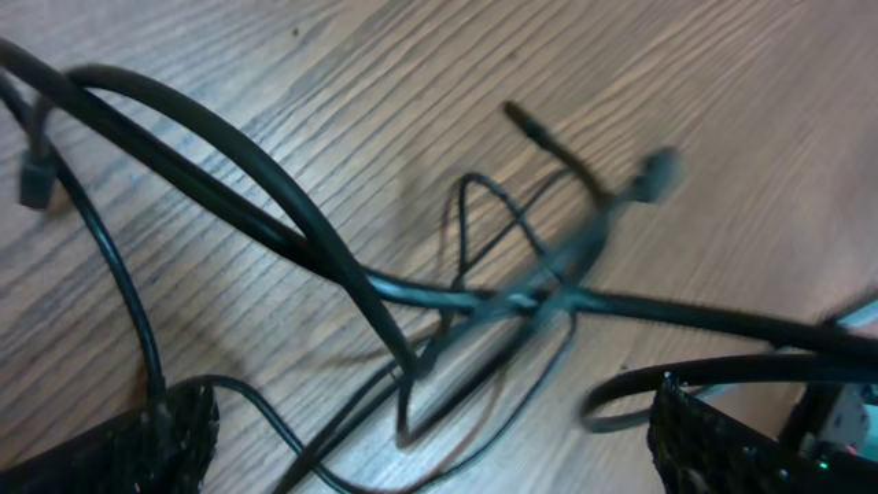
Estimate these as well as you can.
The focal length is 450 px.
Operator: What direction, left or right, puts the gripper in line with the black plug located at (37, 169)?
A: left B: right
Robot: A
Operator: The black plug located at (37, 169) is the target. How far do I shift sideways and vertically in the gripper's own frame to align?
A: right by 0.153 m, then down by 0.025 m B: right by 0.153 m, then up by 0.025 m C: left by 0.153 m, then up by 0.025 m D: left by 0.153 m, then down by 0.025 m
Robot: C
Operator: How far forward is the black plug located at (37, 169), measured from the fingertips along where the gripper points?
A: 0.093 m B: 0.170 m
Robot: A
